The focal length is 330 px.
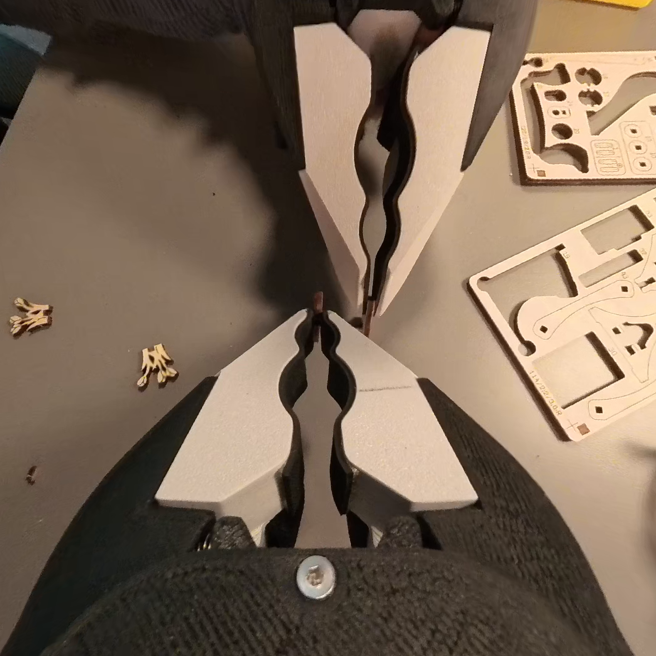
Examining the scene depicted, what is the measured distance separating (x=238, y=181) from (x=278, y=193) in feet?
0.081

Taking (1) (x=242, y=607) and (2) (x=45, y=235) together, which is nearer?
(1) (x=242, y=607)

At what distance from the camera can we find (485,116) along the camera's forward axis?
12.3 centimetres

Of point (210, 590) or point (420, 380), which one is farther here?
point (420, 380)

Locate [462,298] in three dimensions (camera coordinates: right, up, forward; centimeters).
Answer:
(6.9, 1.4, 17.6)

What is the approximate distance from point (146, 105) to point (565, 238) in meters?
0.254

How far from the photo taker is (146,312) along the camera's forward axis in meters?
0.174

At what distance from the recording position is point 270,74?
11.6cm

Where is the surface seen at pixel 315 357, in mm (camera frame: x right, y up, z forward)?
(-6, -15, 167)

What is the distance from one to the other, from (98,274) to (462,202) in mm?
203

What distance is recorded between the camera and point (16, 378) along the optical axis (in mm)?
164

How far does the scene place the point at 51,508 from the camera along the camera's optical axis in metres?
0.147

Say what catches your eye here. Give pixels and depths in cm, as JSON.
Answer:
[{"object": "sheets", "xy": [620, 334], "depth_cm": 17.0}]

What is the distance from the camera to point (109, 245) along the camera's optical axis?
18.5 cm

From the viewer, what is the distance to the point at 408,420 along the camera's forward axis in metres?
0.081

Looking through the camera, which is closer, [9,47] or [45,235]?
[45,235]

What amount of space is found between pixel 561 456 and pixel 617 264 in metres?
0.105

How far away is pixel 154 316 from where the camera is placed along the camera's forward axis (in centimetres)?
17.3
